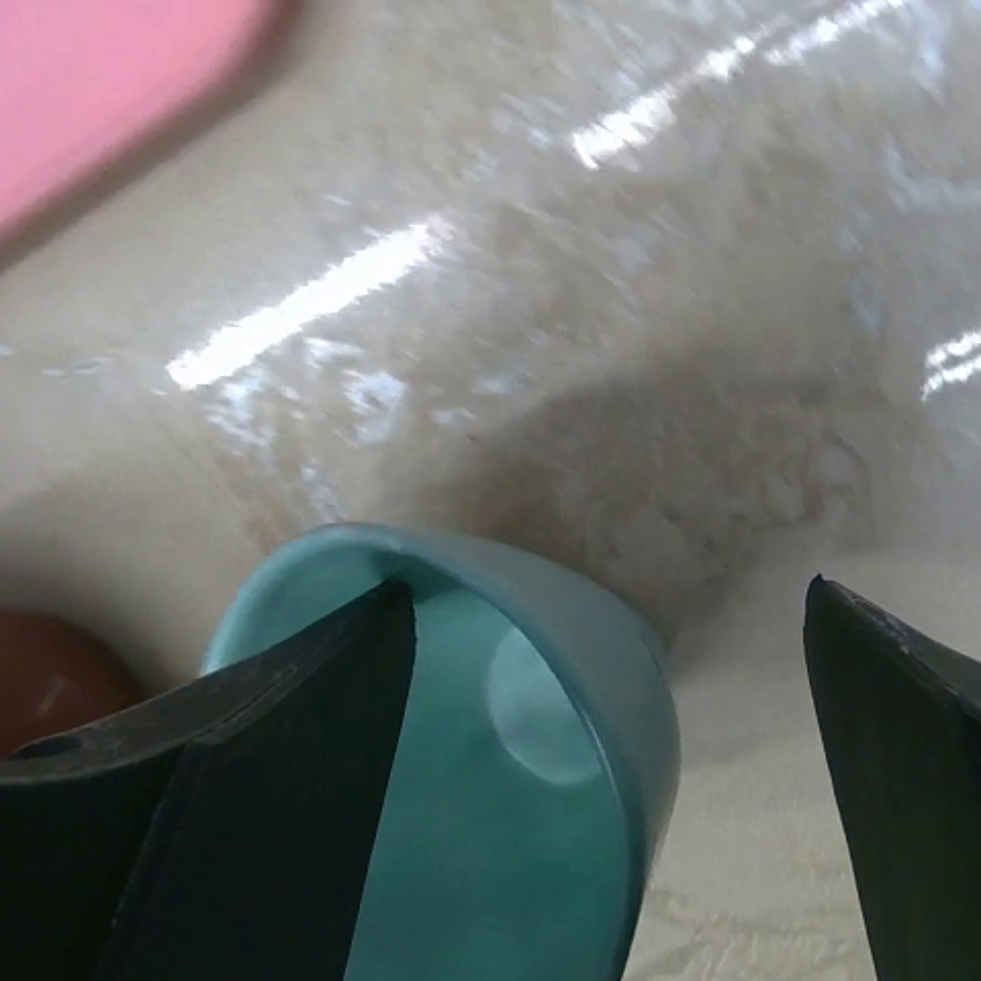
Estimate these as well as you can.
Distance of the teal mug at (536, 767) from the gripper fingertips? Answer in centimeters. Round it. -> 5
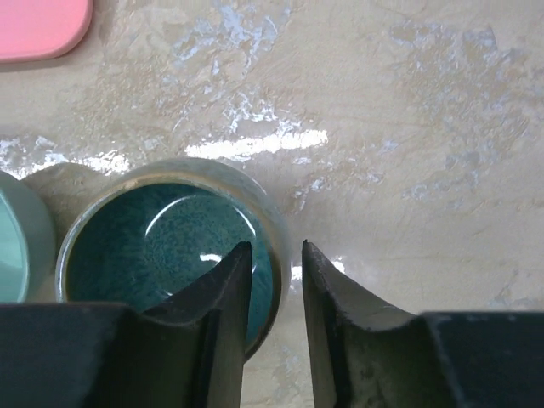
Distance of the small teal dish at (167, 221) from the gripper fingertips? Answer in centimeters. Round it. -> 7
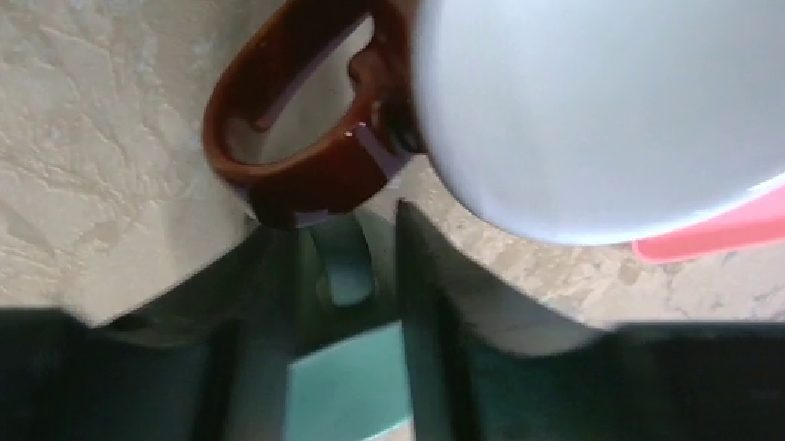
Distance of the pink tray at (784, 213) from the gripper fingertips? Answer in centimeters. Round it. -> 27
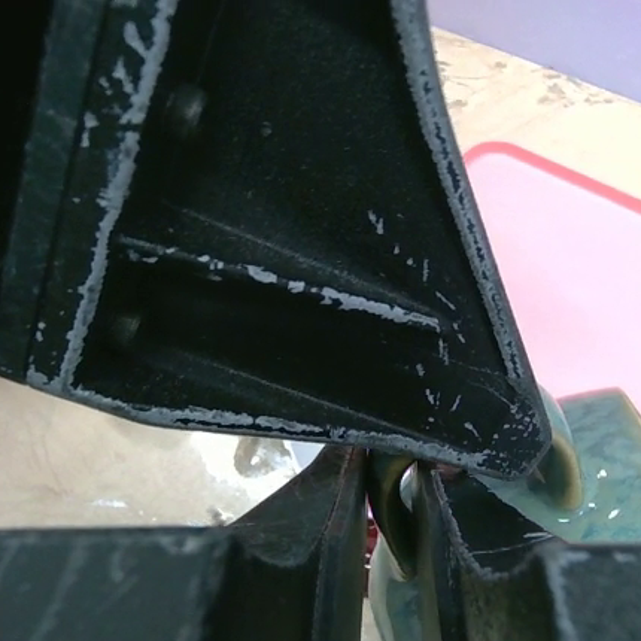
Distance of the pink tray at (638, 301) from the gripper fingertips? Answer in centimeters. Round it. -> 36
